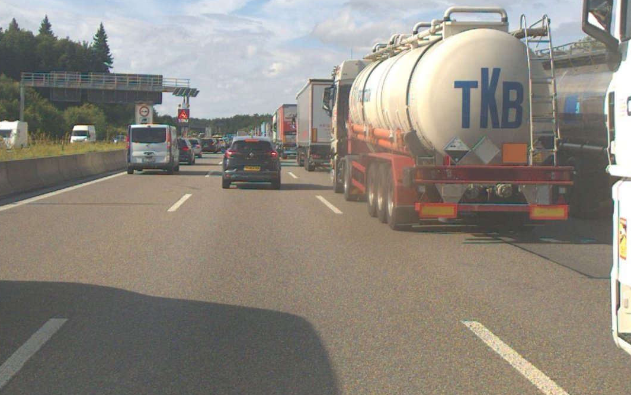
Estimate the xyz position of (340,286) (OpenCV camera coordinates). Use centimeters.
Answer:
(25, 88, 1001)

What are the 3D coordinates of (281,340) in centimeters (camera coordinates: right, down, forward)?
(-27, 104, 740)

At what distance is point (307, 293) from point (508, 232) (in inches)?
281

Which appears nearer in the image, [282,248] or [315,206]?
[282,248]

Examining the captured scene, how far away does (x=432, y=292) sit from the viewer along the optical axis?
9878mm

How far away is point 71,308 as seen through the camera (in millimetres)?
8616

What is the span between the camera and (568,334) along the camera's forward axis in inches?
306

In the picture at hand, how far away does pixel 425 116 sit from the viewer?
1492cm

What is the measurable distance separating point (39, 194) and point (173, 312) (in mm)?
17663

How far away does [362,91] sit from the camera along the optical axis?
23.1 meters

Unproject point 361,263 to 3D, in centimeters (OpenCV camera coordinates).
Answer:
(57, 77, 1198)

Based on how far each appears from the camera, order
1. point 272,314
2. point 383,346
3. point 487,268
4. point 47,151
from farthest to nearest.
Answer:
point 47,151 > point 487,268 > point 272,314 > point 383,346

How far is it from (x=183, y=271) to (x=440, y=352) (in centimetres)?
464

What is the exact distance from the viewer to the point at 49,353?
270 inches

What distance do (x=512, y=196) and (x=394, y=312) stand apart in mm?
8392

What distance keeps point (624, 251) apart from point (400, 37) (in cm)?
1350

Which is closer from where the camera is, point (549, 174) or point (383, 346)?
point (383, 346)

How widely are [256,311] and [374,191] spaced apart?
11098 mm

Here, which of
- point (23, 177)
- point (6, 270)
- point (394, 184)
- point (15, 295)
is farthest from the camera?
point (23, 177)

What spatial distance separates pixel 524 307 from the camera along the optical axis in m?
8.97

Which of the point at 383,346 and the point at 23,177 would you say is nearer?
the point at 383,346

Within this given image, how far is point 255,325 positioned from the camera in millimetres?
7990

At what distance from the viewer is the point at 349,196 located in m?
23.9
